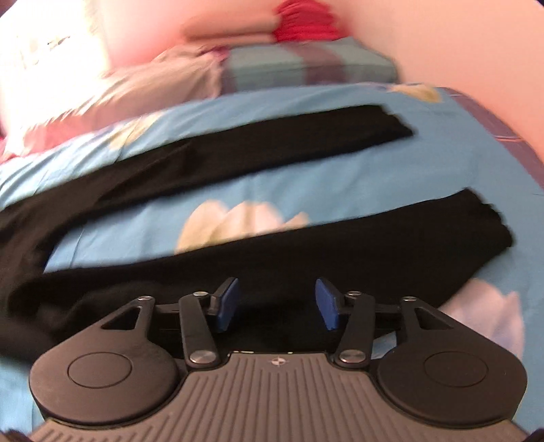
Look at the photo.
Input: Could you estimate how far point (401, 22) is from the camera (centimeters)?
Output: approx. 67.3 cm
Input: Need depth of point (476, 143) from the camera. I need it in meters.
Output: approx. 0.317 m
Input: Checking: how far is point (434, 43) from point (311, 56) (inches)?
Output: approx. 18.6 in
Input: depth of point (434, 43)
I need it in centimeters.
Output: approx. 57.2 cm
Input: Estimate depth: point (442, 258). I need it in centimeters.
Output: approx. 17.8 cm
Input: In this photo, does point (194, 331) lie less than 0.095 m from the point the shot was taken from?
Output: yes
